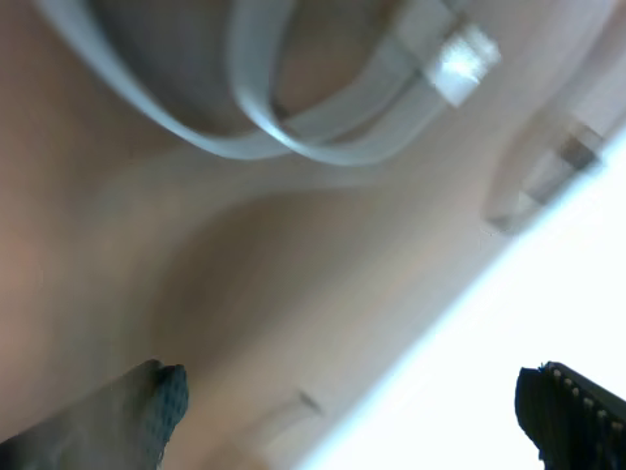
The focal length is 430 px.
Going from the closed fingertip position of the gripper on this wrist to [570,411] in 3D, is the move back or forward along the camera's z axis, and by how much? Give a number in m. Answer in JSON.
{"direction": "back", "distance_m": 0.018}

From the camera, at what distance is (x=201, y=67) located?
0.107 meters

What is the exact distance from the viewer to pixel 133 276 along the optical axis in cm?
15.2

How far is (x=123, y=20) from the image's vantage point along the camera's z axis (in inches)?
3.56

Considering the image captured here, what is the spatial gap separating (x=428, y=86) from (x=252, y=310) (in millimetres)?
137

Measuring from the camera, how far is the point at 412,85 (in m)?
0.158

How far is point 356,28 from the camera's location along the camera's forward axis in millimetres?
123

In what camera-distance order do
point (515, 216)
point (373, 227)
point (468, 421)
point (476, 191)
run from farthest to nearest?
point (468, 421), point (515, 216), point (476, 191), point (373, 227)

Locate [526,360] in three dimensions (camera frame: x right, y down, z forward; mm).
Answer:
(318, 188, 601)

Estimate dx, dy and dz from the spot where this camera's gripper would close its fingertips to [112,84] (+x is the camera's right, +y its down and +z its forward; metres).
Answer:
(-0.053, -0.068, 0.004)

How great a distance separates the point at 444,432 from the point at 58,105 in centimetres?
82.0

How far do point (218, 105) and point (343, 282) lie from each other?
0.169 meters

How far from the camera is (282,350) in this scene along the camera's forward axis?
296 mm

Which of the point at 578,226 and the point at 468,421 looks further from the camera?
the point at 468,421

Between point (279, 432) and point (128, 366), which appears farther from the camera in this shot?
point (279, 432)

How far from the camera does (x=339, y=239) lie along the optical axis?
0.219 meters

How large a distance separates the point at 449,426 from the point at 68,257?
0.769 metres

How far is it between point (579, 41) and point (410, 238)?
14.5 centimetres

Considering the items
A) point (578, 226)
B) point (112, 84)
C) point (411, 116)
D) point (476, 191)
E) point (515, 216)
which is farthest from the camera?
point (578, 226)

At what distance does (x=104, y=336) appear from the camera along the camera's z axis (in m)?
0.169

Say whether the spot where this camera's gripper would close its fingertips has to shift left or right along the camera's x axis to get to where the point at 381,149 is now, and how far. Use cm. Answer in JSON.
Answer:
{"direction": "right", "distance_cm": 2.1}

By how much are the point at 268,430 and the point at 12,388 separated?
34.7cm

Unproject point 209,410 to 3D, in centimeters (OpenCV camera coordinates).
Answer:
(-7.2, 12.4, 30.6)

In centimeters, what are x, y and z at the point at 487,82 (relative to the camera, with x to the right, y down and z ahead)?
(7.9, -6.9, 18.5)

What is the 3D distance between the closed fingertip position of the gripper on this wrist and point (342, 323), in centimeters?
23.8

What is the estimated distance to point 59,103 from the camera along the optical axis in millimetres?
96
